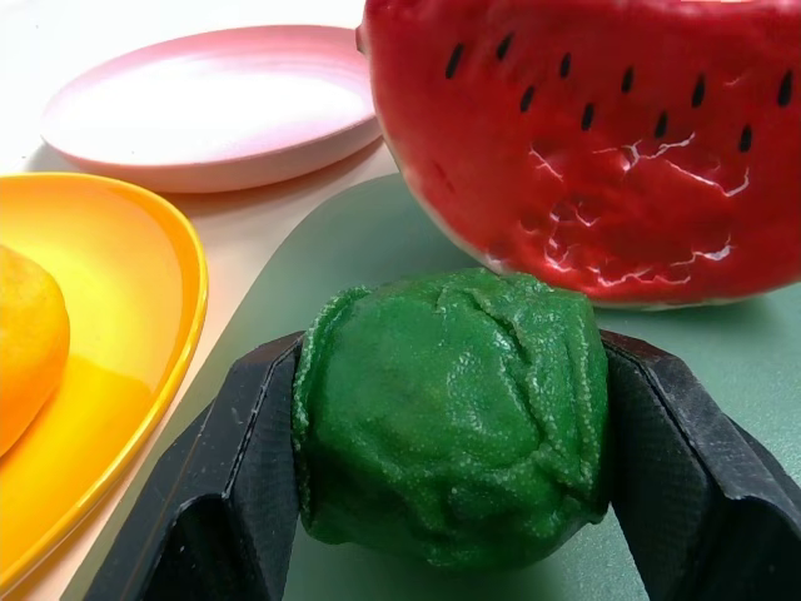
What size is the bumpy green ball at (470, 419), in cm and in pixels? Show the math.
True span ≈ 5.0 cm
Edge pixels: (293, 419), (607, 419)
Span in pixels = 607 - 293 = 314 px
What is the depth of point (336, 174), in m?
0.233
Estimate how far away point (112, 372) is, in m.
0.144
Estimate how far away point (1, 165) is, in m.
0.264
